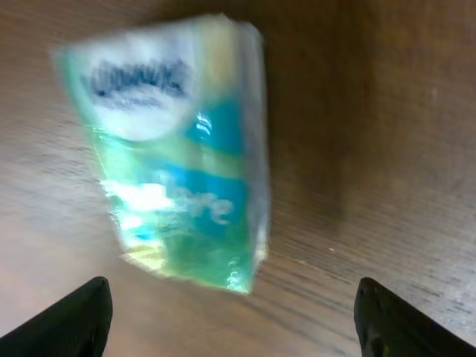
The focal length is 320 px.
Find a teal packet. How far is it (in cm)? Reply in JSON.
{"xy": [165, 83], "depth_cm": 7.1}
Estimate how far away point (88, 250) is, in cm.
15.7
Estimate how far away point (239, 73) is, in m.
0.072
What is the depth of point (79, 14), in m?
0.106
